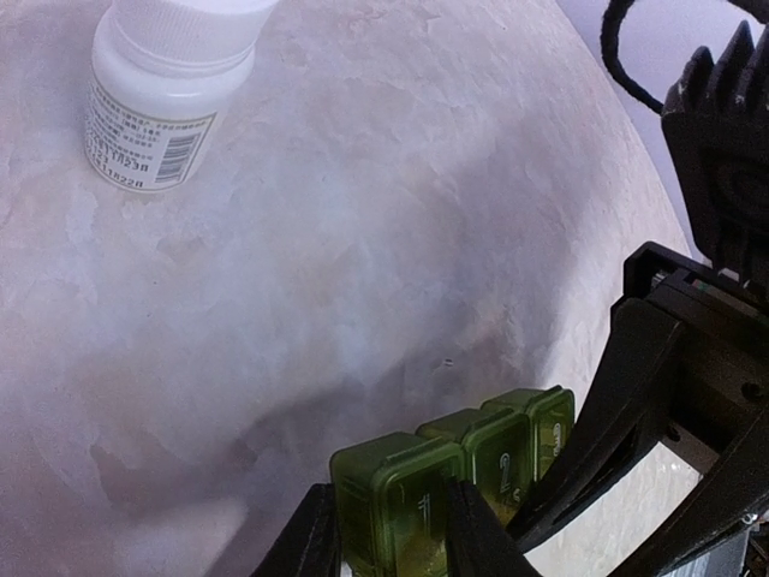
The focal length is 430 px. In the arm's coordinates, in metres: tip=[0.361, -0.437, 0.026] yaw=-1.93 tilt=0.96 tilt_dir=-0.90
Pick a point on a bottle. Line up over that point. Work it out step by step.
Bottle: pixel (172, 60)
Going straight down, the gripper lands at: (391, 499)
Offset right in the image ~ -0.065 m
Offset up in the image ~ 0.072 m
Image right, in the arm's axes = (cos(yaw), sin(yaw)) = (cos(-1.93), sin(-1.93)) = (-0.352, -0.936)
Image up, in the arm's axes = (-sin(yaw), cos(yaw)) = (0.936, -0.352)
Move = offset right * image right + offset up * image up = -0.065 * (-0.352, -0.936) + 0.072 * (0.936, -0.352) = (0.090, 0.035) m
New position = tip + move = (0.361, -0.437) + (0.090, 0.035) = (0.451, -0.402) m
Distance to move = sqrt(0.090**2 + 0.035**2) = 0.097 m
Lined up to begin with (within 0.02 m)? 0.097 >= 0.02, so no
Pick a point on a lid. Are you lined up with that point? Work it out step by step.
Lid: pixel (204, 33)
Going straight down, the gripper lands at: (391, 499)
Offset right in the image ~ -0.062 m
Offset up in the image ~ 0.072 m
Image right, in the arm's axes = (cos(yaw), sin(yaw)) = (cos(-1.93), sin(-1.93)) = (-0.352, -0.936)
Image up, in the arm's axes = (-sin(yaw), cos(yaw)) = (0.936, -0.352)
Move = offset right * image right + offset up * image up = -0.062 * (-0.352, -0.936) + 0.072 * (0.936, -0.352) = (0.089, 0.033) m
New position = tip + move = (0.361, -0.437) + (0.089, 0.033) = (0.450, -0.404) m
Distance to move = sqrt(0.089**2 + 0.033**2) = 0.095 m
Lined up (within 0.02 m)? 0.095 >= 0.02, so no
